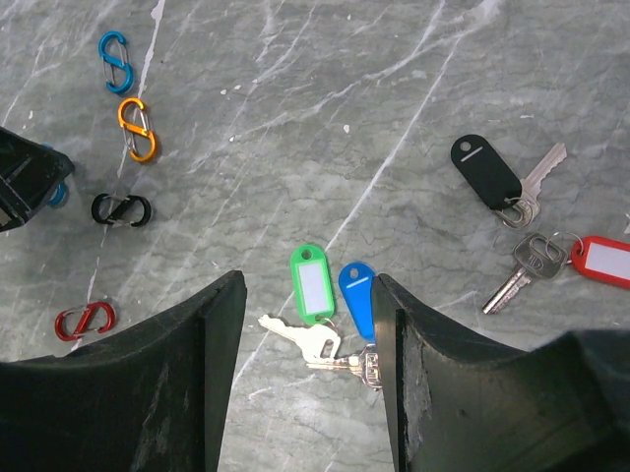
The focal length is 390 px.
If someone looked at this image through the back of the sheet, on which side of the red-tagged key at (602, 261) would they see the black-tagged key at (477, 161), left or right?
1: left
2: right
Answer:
2
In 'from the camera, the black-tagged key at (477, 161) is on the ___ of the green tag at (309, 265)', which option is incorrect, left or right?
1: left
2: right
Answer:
1
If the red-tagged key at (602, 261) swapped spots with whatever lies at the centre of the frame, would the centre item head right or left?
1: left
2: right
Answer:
2
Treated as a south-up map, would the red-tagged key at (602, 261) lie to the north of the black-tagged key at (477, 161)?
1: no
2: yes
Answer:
2
